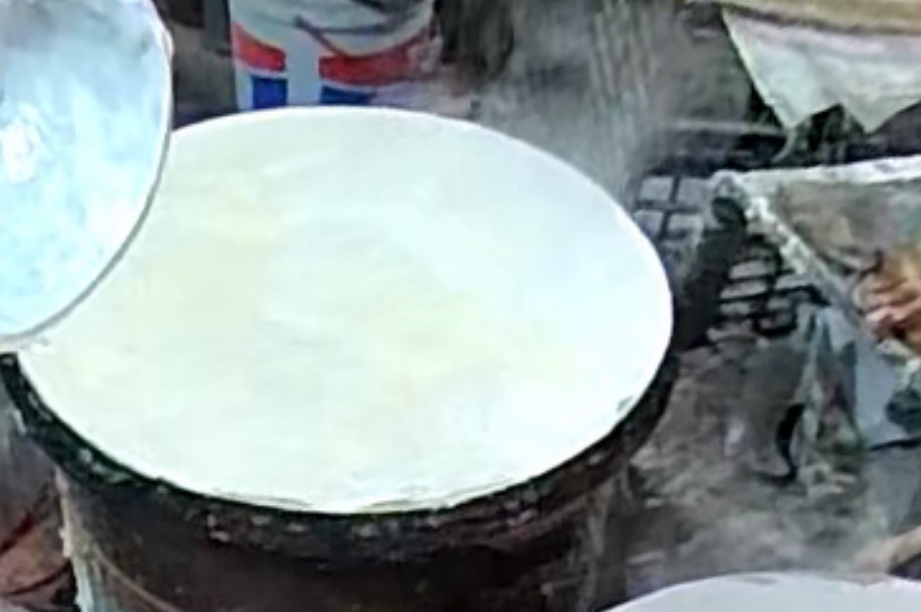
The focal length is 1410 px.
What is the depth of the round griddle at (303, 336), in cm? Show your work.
Edge pixels: (19, 353), (667, 353)
True span ≈ 39.6 cm
Apparent span = 667 - 19 = 648 px
Depth = focal length * true span / apparent span = 1410 * 39.6 / 648 = 86.2 cm
